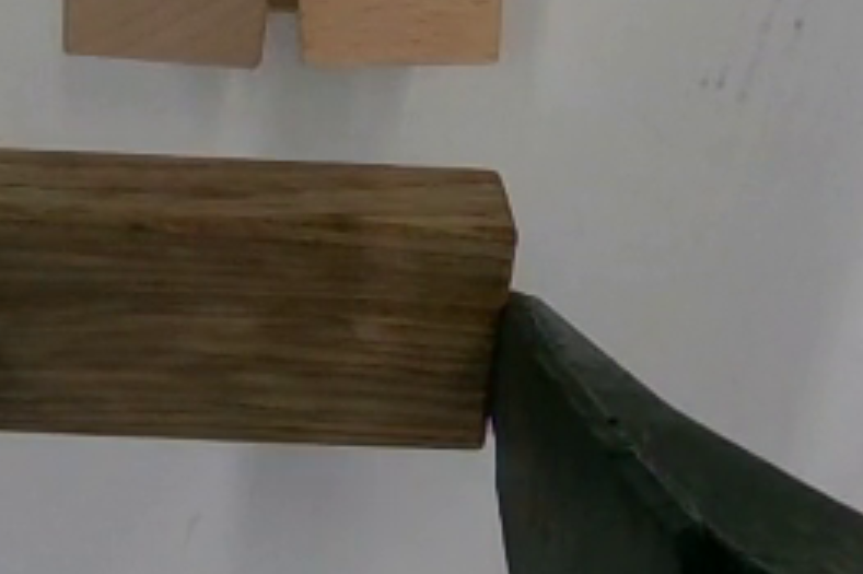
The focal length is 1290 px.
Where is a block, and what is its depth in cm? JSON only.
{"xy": [142, 293], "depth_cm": 13.9}
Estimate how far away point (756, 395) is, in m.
0.287
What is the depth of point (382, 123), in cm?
26.1
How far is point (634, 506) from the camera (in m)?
0.085
